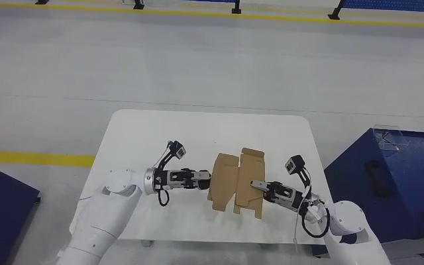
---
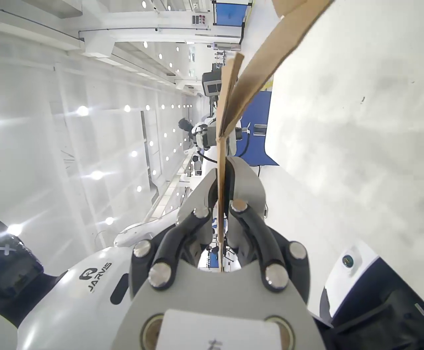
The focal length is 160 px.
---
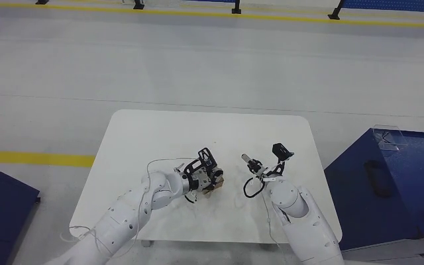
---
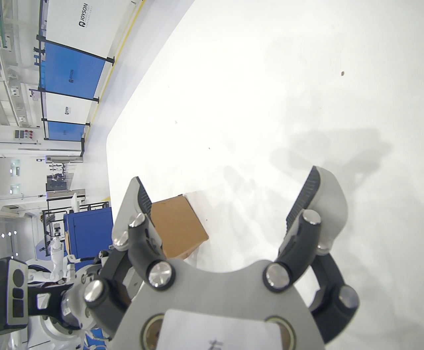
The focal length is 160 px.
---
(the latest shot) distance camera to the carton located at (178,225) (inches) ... 9
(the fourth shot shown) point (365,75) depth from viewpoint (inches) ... 5
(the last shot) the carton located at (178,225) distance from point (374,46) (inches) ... 11
